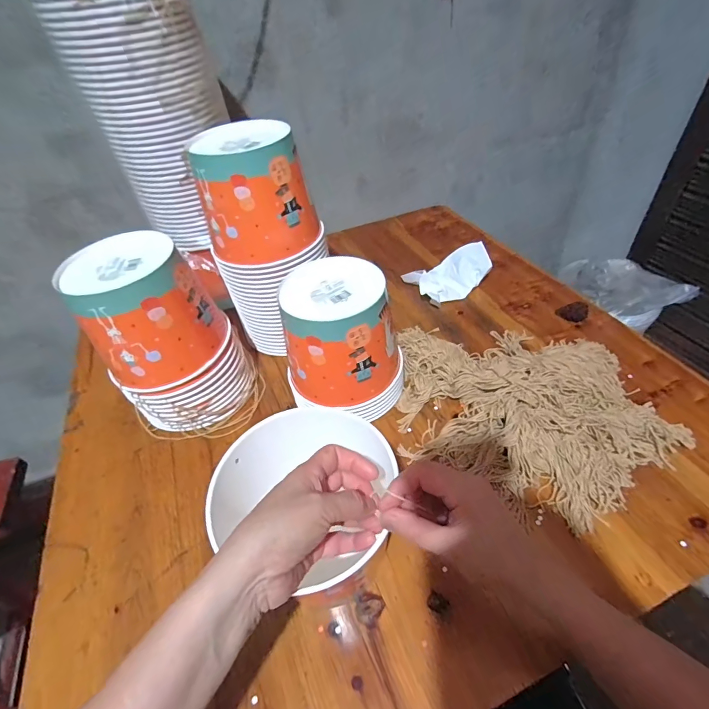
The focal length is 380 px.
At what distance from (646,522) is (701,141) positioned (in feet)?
4.397

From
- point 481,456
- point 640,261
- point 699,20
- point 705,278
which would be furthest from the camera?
point 640,261

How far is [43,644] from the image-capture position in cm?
38.3

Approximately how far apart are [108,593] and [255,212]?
0.458 meters

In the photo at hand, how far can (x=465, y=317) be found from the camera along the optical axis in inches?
25.94

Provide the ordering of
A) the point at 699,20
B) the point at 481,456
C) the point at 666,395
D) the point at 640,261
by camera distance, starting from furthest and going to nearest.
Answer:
the point at 640,261, the point at 699,20, the point at 666,395, the point at 481,456

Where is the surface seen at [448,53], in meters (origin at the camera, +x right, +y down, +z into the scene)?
(0.195, -0.615, 0.801)

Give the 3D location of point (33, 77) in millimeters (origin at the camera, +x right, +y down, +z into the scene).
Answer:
(-472, -406, 601)

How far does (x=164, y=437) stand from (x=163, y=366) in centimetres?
13.3

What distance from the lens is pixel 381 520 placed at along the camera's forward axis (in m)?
0.292

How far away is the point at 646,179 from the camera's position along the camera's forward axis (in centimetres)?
126.1

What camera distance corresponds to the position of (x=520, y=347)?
58.3 cm

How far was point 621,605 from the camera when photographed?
345mm

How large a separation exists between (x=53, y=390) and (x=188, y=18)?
0.785 metres

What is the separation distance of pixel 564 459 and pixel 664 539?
0.118 m

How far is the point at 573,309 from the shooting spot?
614 millimetres

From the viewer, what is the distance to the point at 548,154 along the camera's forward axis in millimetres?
1050

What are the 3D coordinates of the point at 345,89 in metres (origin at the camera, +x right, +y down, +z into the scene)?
(-0.016, -0.515, 0.767)

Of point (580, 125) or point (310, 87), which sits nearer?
point (310, 87)

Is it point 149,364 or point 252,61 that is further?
point 252,61

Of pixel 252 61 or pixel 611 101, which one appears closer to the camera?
pixel 252 61

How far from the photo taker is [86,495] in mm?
496

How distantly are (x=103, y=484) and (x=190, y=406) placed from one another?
14.9 centimetres
